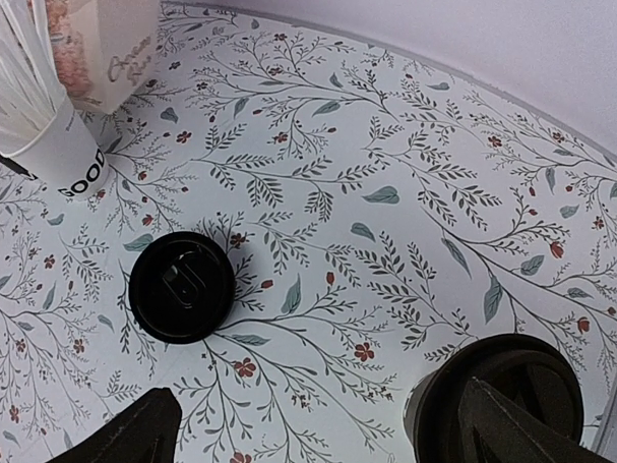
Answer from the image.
**Question:** From this vantage point, how far off is the point at (445, 114)? No need to be exact.
**Answer:** approximately 0.33 metres

**Question:** Camera distance of the point at (388, 140)? No need to be exact.
**Answer:** approximately 0.32 metres

**Question:** Could you work out the distance between the point at (388, 140) and the point at (445, 114)? No need to be exact.
**Answer:** approximately 0.08 metres

**Question:** Tell me how far into the scene the point at (159, 323) sits, measured from the camera. No need to be exact.
**Answer:** approximately 0.25 metres

**Question:** What's the camera depth reading for the point at (314, 175)? No need to be exact.
**Answer:** approximately 0.31 metres

